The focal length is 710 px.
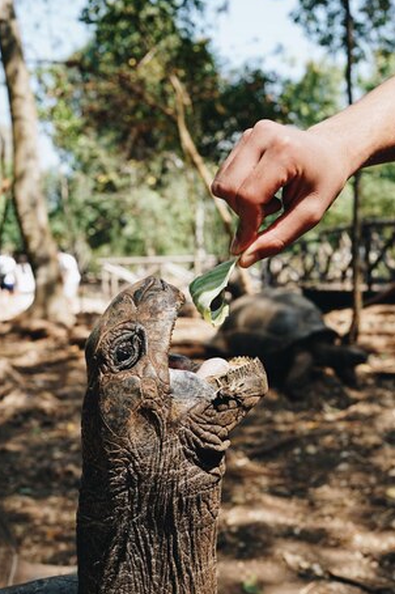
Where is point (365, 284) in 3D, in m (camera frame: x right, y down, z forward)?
(2.67, -0.20, 11.28)

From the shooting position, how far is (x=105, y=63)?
1316 cm

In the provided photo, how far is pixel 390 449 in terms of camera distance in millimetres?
5019

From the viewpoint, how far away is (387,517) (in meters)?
4.03

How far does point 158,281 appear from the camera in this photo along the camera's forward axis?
52.0 inches

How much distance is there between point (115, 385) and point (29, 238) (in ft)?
28.2

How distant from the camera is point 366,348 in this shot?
7.45m

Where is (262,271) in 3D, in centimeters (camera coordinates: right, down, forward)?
(140, -55, 1538)

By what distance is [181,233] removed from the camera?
2827 centimetres

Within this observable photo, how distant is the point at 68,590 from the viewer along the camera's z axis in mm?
1536

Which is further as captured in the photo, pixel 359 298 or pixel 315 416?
pixel 359 298

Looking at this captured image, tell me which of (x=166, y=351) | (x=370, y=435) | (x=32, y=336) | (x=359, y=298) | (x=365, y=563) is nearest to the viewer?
(x=166, y=351)

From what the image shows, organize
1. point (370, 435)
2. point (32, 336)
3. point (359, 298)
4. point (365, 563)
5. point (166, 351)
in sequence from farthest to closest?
point (32, 336)
point (359, 298)
point (370, 435)
point (365, 563)
point (166, 351)

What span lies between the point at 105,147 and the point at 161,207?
3.50m

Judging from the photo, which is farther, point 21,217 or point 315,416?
point 21,217

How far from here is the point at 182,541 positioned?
130cm

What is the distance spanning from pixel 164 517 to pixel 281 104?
12.7 meters

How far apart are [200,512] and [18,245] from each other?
39338 millimetres

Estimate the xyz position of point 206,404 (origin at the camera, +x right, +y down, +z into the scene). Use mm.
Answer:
(15, 193, 1268)

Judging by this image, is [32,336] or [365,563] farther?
[32,336]

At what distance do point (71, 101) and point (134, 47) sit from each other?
441 centimetres

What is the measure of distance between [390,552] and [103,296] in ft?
48.9

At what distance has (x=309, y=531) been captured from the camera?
3.95 metres
